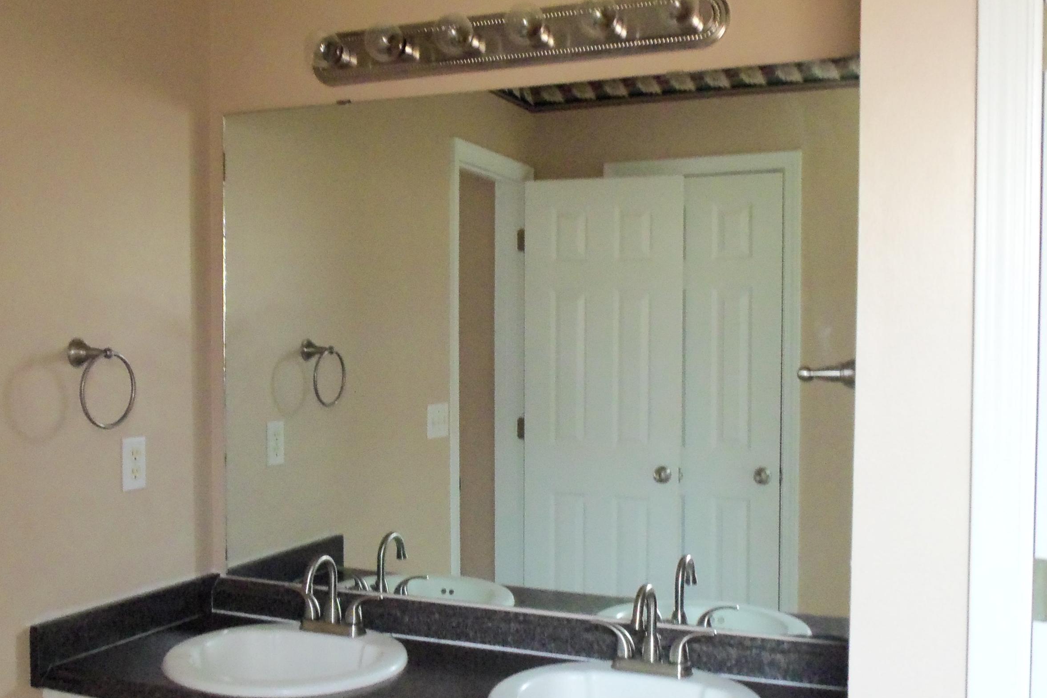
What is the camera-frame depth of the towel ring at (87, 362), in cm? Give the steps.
Edge pixels: (78, 337), (104, 429)
Physical size parallel to the image plane ≈ 19.3 cm
Size in pixels = √((104 - 78)² + (429 - 337)²) = 96 px
Focal length ≈ 1120 px
Distance from the camera = focal length · physical size / size in pixels = 1120 · 19.3 / 96 = 225.2 cm
